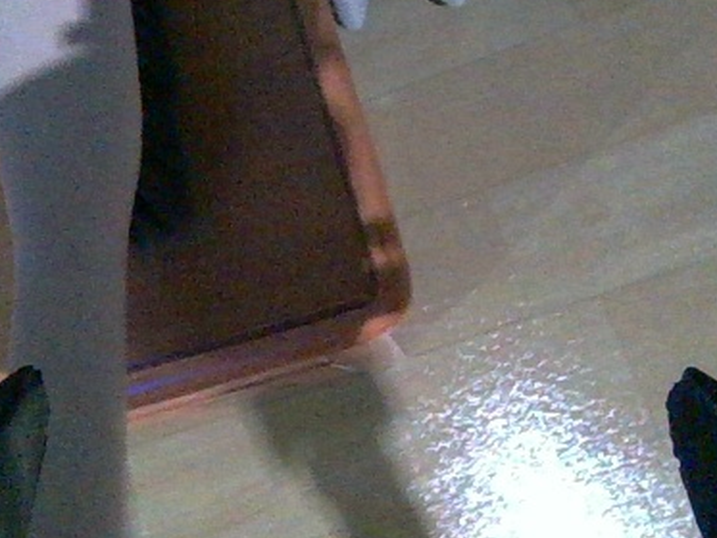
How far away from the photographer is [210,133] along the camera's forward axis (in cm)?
23.0

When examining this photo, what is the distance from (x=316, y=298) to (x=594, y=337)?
0.517m

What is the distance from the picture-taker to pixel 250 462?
69.8 cm

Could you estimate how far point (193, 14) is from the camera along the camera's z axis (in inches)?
9.40

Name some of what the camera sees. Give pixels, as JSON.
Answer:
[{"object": "brush handle", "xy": [50, 102]}]

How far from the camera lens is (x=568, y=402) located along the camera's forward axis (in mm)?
677

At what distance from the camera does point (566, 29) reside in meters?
0.743

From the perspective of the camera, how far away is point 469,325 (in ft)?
2.289

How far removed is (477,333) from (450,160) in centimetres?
16.5

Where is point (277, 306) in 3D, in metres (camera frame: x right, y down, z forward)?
(-0.023, 0.010, 0.217)

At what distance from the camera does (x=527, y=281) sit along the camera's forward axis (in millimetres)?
700

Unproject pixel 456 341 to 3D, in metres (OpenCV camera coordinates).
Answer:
(0.086, 0.063, 0.696)

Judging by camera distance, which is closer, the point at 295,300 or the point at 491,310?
the point at 295,300

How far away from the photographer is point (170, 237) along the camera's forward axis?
22.4cm

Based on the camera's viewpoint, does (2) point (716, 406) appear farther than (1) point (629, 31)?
No

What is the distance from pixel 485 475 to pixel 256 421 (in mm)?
206

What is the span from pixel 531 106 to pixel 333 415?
0.343 meters

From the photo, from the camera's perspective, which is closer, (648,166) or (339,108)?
(339,108)
